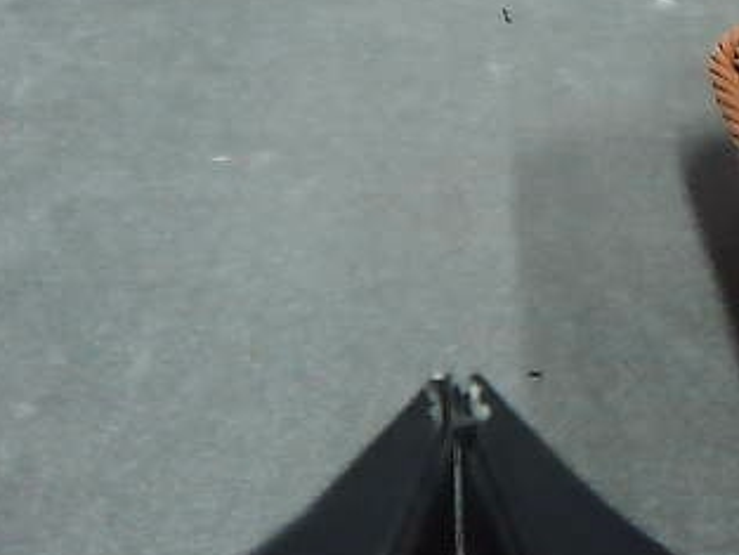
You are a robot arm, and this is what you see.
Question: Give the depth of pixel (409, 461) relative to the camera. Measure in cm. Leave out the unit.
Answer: 10.7

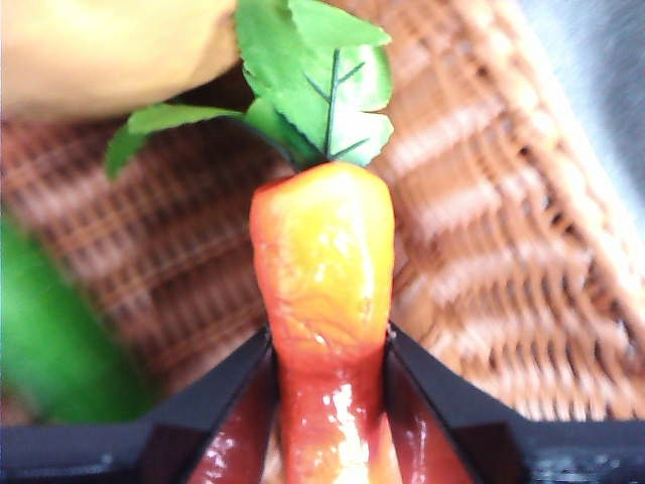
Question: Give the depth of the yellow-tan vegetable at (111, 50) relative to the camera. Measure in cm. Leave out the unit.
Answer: 10.2

